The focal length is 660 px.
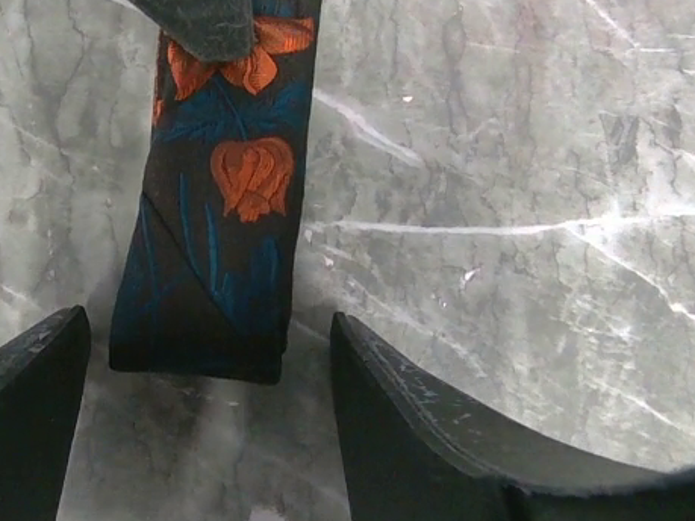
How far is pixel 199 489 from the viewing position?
0.148 m

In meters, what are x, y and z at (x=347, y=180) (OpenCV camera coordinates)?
(-0.001, -0.019, 0.160)

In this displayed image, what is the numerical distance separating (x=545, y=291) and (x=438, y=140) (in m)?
0.044

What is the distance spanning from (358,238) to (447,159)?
29mm

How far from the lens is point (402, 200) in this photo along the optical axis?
16.2 centimetres

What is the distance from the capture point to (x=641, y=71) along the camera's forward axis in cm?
17.4

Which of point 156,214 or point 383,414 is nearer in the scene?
point 383,414

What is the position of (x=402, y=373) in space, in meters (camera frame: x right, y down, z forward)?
(0.008, 0.018, 0.108)

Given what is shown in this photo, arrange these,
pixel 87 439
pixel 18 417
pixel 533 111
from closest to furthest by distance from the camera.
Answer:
pixel 18 417
pixel 87 439
pixel 533 111

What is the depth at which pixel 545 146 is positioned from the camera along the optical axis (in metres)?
0.168

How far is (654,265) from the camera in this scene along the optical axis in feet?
0.555

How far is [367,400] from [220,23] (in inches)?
3.38

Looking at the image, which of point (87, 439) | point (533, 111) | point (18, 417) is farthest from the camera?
point (533, 111)

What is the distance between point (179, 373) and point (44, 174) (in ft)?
0.192

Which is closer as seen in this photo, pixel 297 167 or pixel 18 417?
pixel 18 417

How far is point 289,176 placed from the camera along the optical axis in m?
0.154

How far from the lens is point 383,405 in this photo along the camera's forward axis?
3.83 inches

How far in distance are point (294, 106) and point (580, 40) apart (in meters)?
0.074

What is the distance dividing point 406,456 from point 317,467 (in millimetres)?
72

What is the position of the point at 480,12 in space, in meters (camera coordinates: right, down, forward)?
(0.032, -0.062, 0.170)

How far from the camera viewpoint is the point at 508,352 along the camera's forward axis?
0.531 ft

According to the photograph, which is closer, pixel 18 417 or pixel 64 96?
pixel 18 417

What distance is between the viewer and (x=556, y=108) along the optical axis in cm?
17.0
